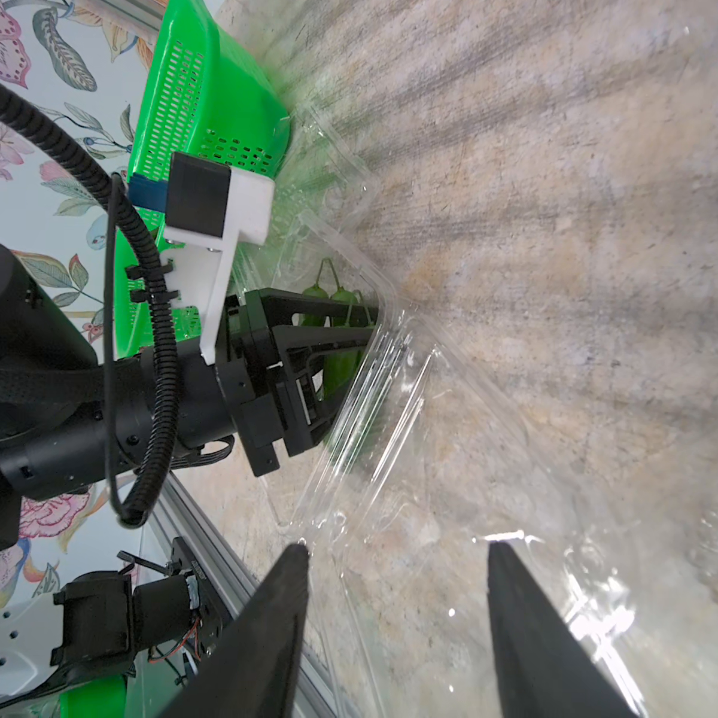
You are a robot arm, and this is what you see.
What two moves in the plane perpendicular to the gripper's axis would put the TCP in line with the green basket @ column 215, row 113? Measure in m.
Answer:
left 0.160 metres, then up 0.099 metres
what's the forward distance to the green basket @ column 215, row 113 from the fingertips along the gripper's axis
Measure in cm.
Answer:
33.4 centimetres
